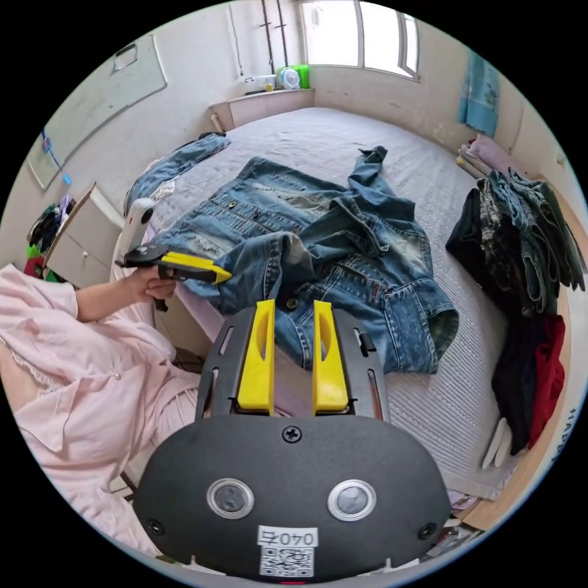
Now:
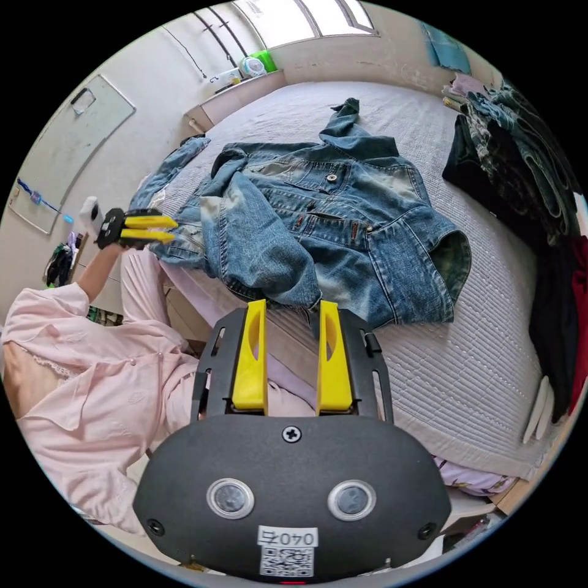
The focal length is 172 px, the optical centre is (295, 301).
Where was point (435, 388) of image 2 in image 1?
[415, 422]
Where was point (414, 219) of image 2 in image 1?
[420, 289]
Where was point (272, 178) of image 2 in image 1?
[300, 212]
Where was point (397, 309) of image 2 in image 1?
[401, 360]
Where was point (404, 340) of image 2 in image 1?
[398, 385]
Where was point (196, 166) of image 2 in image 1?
[213, 167]
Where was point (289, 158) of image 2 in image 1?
[318, 196]
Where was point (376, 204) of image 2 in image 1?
[392, 267]
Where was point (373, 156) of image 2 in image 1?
[394, 217]
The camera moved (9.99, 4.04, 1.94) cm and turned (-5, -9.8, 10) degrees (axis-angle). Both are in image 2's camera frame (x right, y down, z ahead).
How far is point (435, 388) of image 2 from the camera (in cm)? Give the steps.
In image 1: (415, 422)
Lens distortion: too large to triangulate
Depth ≈ 19.1 cm
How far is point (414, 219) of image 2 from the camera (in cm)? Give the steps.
In image 1: (420, 289)
Lens distortion: too large to triangulate
Depth ≈ 23.8 cm
